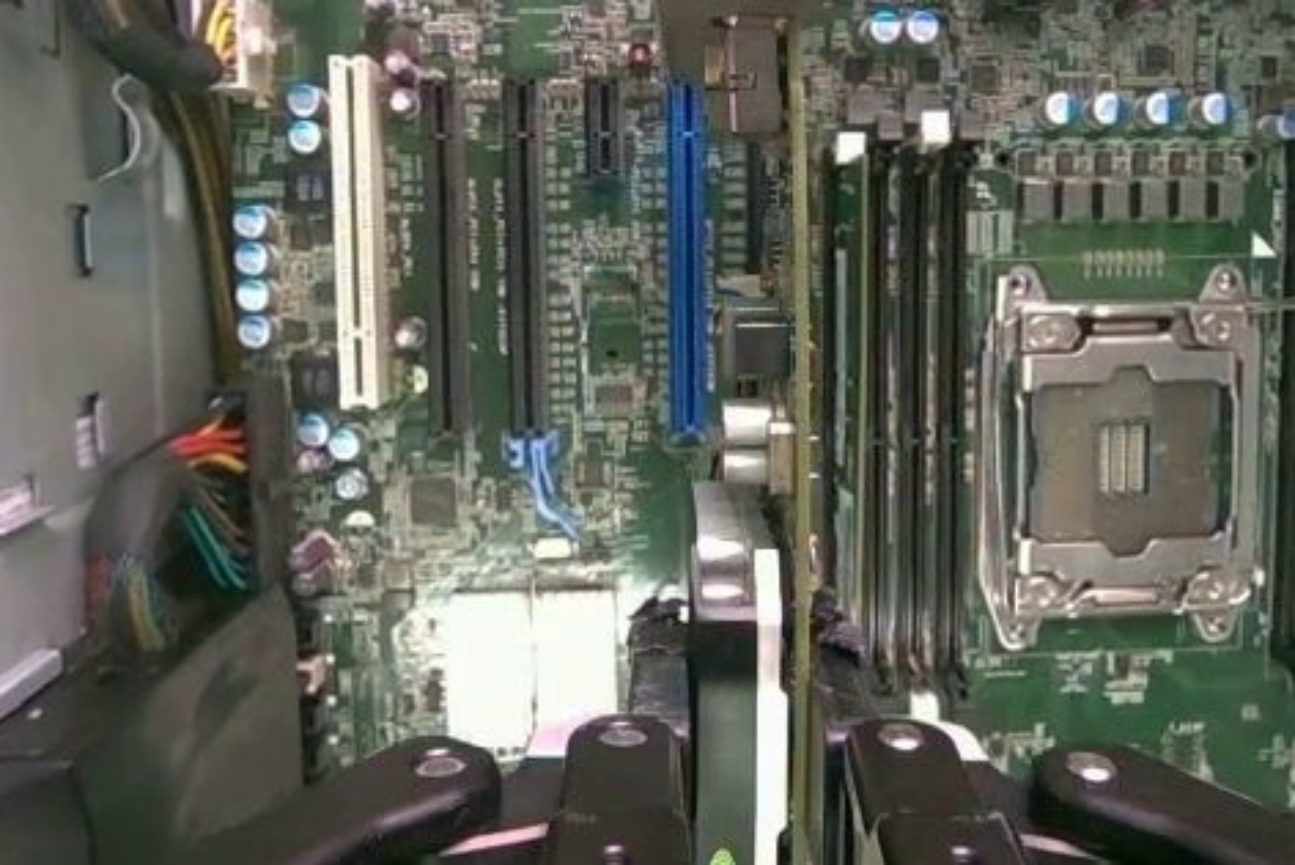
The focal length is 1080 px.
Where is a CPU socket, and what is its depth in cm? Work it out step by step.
Position in the image: (1115, 405)
Edges: (1117, 302), (1122, 617)
Span in pixels = sqrt((1122 - 1117)^2 + (617 - 302)^2) = 315 px
Physical span ≈ 8.5 cm
Distance from the camera = focal length * physical span / span in pixels = 1080 * 8.5 / 315 = 29.1 cm
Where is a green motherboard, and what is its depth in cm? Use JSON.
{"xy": [1126, 61], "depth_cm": 28.1}
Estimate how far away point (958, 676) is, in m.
0.28
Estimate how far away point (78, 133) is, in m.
0.22
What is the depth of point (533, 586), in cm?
28.3
